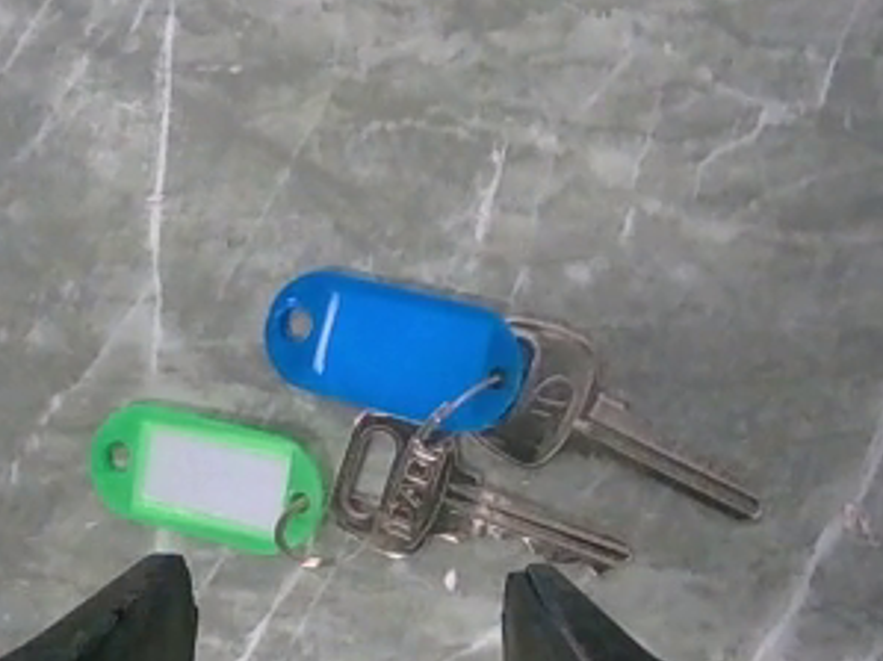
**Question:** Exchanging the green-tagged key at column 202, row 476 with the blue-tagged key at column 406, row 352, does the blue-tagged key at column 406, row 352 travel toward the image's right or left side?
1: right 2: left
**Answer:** 2: left

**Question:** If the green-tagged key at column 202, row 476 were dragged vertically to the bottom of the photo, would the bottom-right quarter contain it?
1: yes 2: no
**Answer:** 2: no

